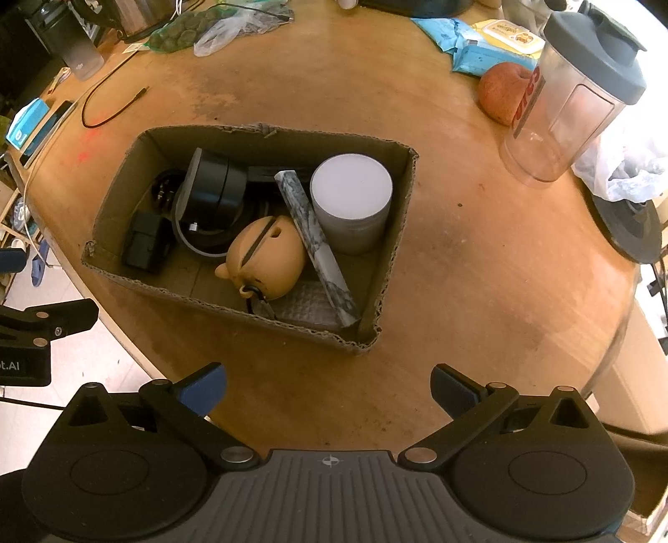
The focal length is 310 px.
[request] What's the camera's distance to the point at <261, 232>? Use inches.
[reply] 8.4
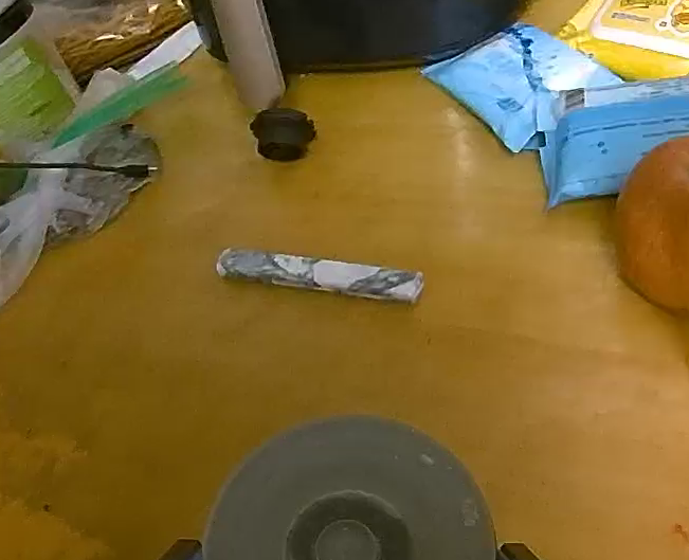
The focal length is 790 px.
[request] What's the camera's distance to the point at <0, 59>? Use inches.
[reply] 21.7
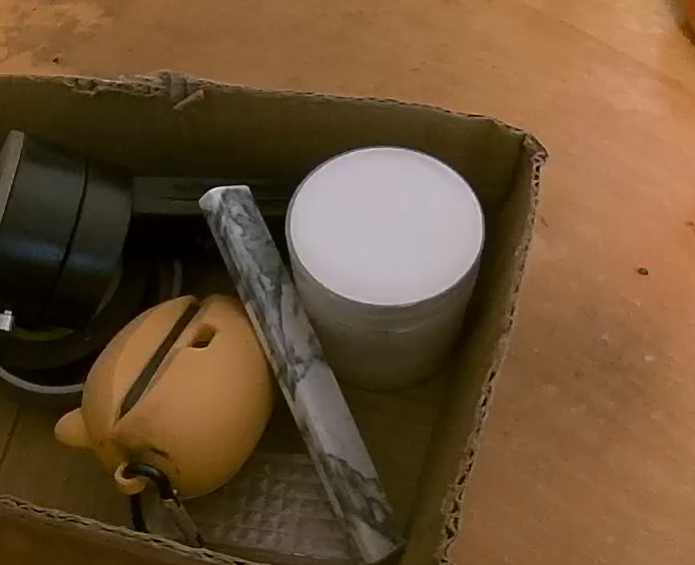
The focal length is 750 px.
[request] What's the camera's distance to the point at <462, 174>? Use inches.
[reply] 8.7
